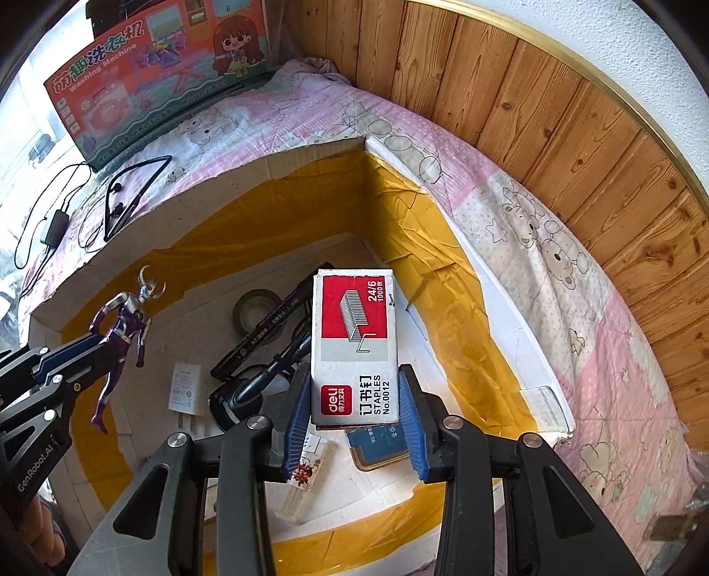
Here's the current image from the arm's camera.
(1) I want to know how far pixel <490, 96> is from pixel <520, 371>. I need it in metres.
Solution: 0.362 metres
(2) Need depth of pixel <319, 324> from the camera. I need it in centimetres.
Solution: 11.6 centimetres
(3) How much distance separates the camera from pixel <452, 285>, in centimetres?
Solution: 15.4 centimetres
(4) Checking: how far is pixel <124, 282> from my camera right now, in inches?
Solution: 5.7 inches
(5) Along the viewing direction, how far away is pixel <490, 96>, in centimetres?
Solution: 26.4 centimetres
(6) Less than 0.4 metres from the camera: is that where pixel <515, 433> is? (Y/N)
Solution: Y
